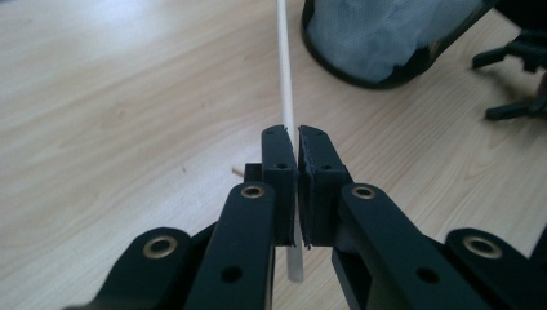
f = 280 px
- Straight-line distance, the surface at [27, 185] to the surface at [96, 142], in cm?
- around 6.5 cm
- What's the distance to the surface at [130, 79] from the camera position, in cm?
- around 30.9 cm
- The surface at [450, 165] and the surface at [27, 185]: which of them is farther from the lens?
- the surface at [450, 165]
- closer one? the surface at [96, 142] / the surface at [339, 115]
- the surface at [96, 142]
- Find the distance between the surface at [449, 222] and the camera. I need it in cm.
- around 31.0 cm
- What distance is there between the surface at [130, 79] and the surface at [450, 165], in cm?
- around 39.1 cm
